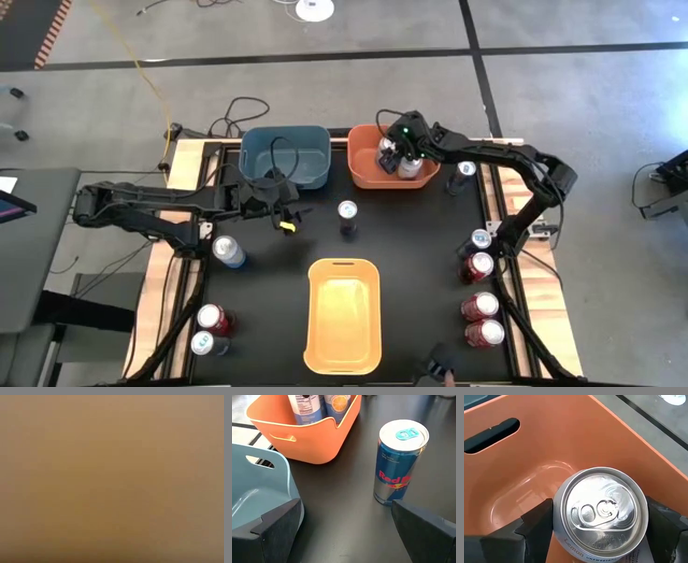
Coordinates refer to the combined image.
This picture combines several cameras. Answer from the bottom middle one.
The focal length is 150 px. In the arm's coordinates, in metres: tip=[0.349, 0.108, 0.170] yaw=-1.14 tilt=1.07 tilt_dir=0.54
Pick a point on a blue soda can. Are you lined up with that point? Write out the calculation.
Blue soda can: pixel (398, 460)
Where the gripper would land if it went straight down: (359, 559)
Gap right in the picture ≈ 0.058 m
Gap up in the picture ≈ 0.070 m
Picture right, in the arm's axes = (cos(yaw), sin(yaw)) = (cos(-1.14), sin(-1.14)) = (0.418, -0.909)
Picture up, in the arm's axes = (-sin(yaw), cos(yaw)) = (0.909, 0.418)
Move = gap right · picture right + gap up · picture up = 0.058 · (0.418, -0.909) + 0.070 · (0.909, 0.418) = (0.088, -0.023) m
New position = tip + move = (0.349, 0.108) + (0.088, -0.023) = (0.437, 0.085) m
Length of the move = √(0.088² + (-0.023)²) = 0.091 m
Lined up (within 0.02 m)? 0.091 ≥ 0.02, so no
